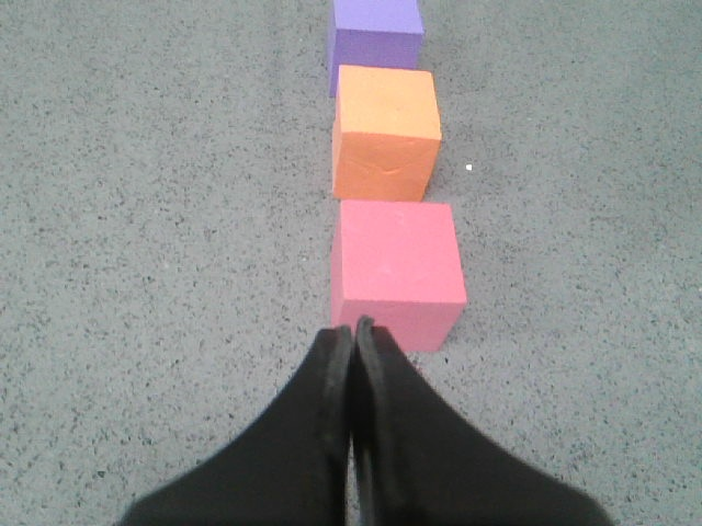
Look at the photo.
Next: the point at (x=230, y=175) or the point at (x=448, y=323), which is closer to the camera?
point at (x=448, y=323)
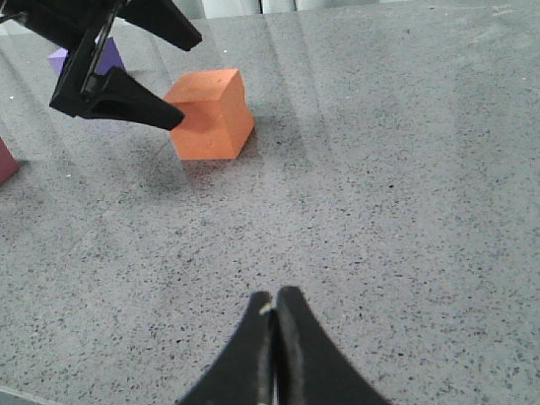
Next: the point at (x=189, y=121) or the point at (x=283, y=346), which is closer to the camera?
point at (x=283, y=346)
